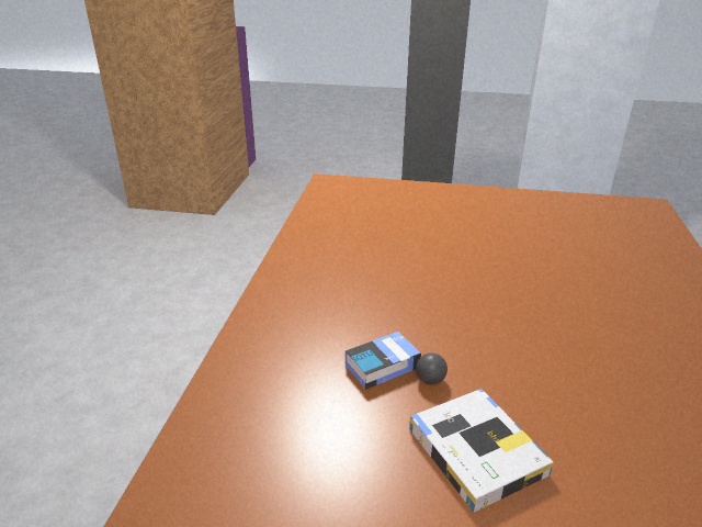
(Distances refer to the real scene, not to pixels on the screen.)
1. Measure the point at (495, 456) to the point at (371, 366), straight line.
18.9 cm.
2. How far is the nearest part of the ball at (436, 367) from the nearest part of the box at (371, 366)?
0.6 cm.
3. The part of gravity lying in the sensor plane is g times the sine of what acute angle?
59°.
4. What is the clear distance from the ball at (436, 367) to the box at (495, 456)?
3.9 cm.
